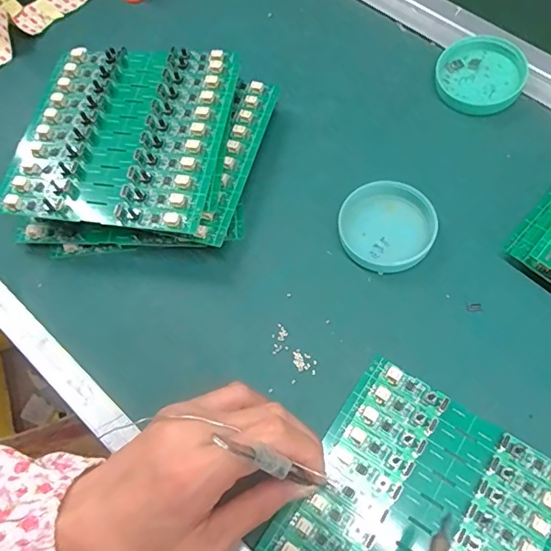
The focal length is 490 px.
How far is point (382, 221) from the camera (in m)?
0.33
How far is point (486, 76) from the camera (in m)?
0.37
